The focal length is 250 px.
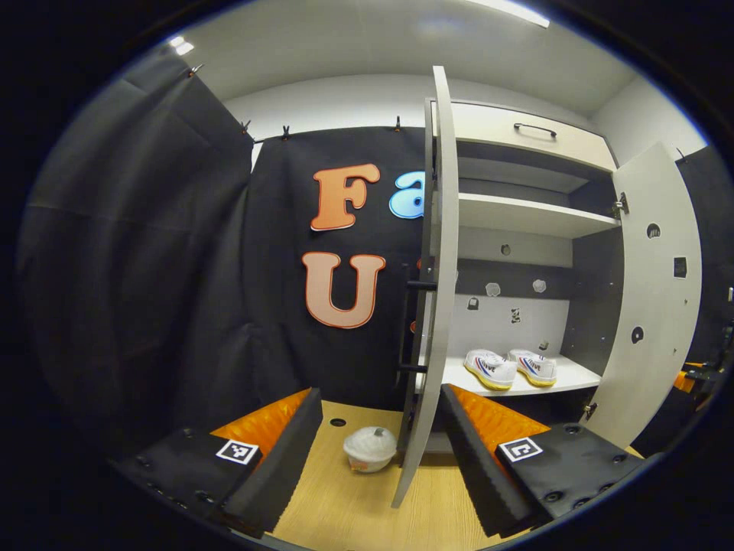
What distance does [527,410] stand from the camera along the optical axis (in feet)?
1.769

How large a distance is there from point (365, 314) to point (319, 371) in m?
0.345

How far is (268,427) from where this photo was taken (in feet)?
0.297

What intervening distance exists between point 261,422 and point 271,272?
89.0cm

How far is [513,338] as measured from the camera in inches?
25.78

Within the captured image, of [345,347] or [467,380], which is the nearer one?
[467,380]

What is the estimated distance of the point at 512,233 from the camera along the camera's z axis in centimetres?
66.1

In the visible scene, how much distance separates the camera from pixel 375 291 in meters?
0.856

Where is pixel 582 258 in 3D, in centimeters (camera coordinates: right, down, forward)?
(66.8, -6.4, 54.2)

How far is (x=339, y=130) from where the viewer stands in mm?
934

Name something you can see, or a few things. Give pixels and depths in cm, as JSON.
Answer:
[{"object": "shelf", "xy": [571, 376], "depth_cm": 42.0}]

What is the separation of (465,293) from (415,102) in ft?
3.535

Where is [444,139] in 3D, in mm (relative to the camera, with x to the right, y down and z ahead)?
(74, -151, 196)

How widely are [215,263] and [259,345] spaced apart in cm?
39.7

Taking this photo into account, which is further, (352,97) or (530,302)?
(352,97)

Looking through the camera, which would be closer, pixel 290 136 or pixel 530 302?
pixel 530 302

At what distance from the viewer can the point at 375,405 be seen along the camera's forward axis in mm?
872

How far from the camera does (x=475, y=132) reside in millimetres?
435
